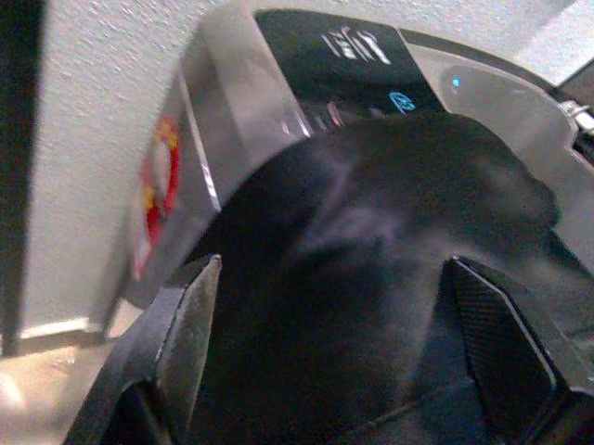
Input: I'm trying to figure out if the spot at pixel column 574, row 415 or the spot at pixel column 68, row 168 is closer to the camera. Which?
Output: Pretty sure it's the spot at pixel column 574, row 415.
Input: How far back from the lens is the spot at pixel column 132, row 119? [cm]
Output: It's roughly 42 centimetres from the lens.
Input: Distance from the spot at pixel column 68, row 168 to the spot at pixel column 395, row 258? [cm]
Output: Around 45 centimetres, point to point.
